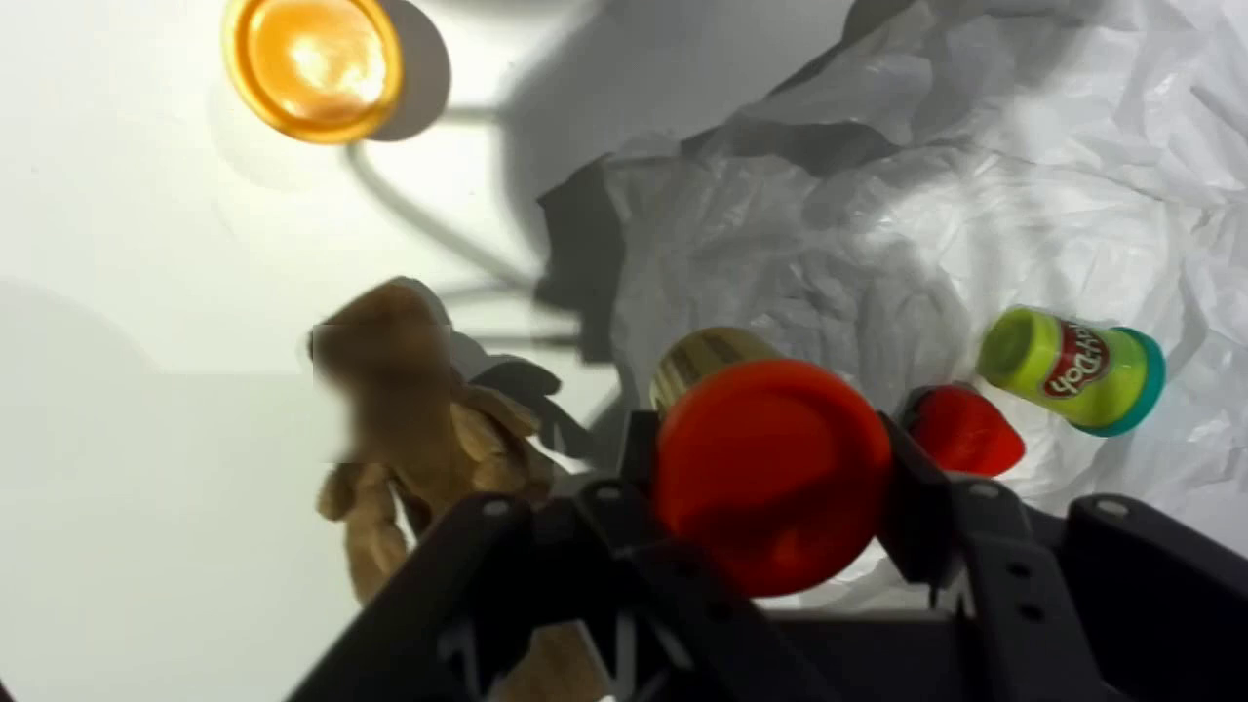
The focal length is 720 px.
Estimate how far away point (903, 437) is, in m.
0.151
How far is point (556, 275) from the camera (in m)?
0.302
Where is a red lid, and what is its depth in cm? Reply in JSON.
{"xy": [773, 461], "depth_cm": 14.7}
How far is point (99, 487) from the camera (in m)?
0.308
